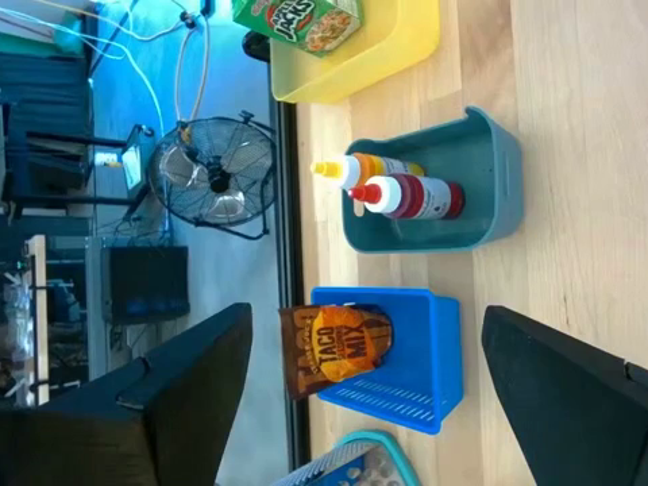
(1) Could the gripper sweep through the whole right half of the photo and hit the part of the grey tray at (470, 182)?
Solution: yes
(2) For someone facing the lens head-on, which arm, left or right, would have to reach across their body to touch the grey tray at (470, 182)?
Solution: right
